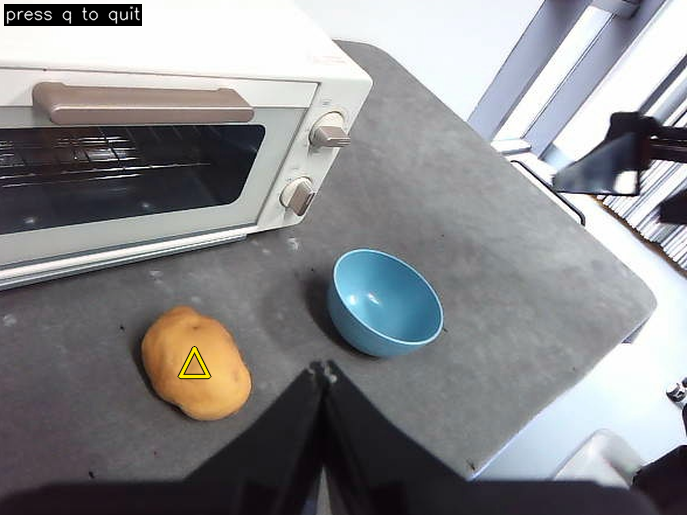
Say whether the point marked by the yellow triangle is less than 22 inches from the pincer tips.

Yes.

